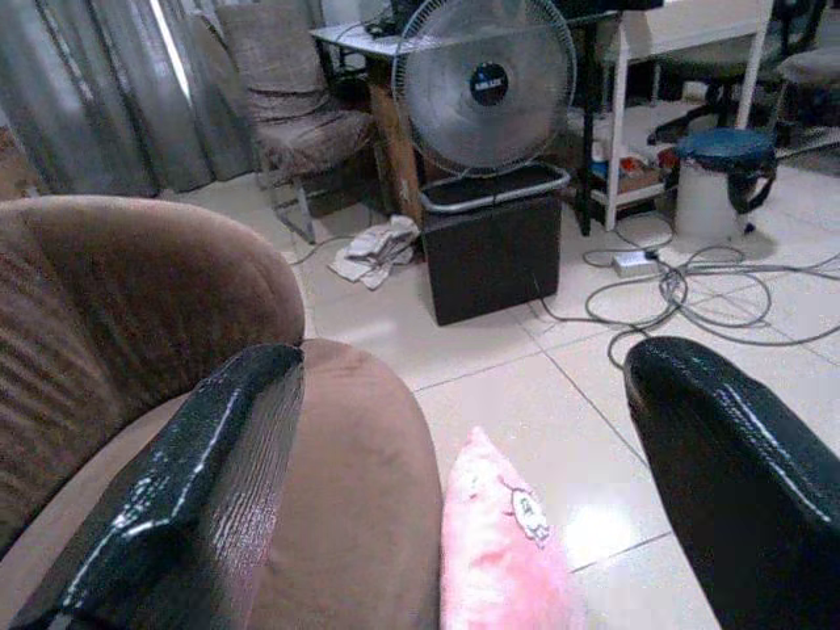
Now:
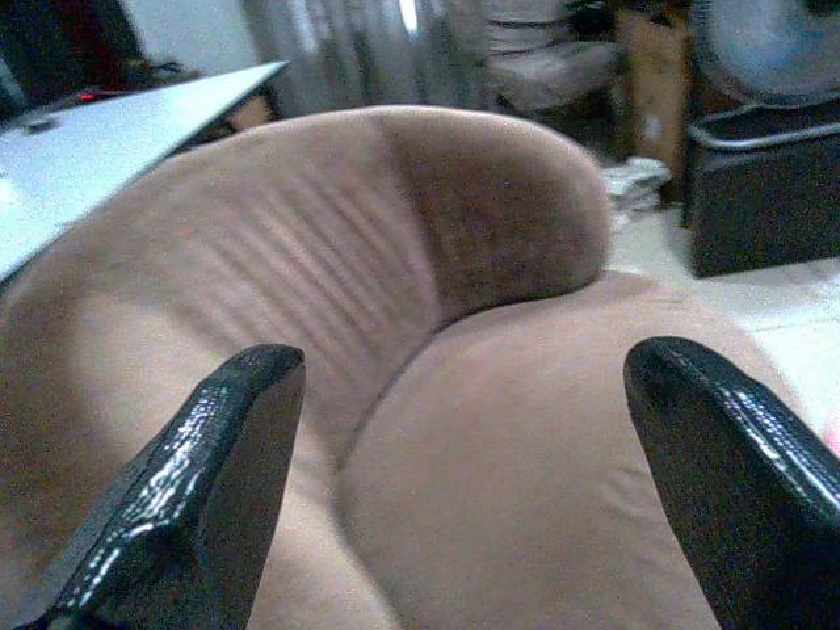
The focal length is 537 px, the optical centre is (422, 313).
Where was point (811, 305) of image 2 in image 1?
[526, 344]
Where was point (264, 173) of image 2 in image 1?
out of view
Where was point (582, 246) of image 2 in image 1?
[264, 324]
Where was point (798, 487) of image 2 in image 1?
on the gripper
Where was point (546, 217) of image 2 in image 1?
[221, 300]
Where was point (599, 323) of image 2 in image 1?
hidden
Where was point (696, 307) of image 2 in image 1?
[368, 372]
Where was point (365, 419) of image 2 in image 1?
[4, 543]
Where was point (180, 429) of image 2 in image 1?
on the gripper
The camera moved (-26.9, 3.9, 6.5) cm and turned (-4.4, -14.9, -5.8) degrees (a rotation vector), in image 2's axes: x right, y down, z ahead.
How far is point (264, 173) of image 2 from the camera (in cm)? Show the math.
Same point in image 1: out of view, so can't triangulate
Depth by eye ≈ 68.5 cm
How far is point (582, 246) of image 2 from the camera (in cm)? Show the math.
Same point in image 1: (264, 324)
Lens distortion: small
With the camera's turn undone = (264, 324) rotated by (4.4, 14.9, 5.8) degrees = (409, 274)
Parallax in x = 409 - 582 = -173 px
Pixels from centre = 409 - 422 = -13 px
Depth = (focal length · move right - pixels from centre · move ahead) / parallax = (537 · (-26.9) - (-13) · 6.5) / (-173) = (-14445.3 - (-84.5)) / (-173) = -14360.8 / (-173) = 83.0 cm
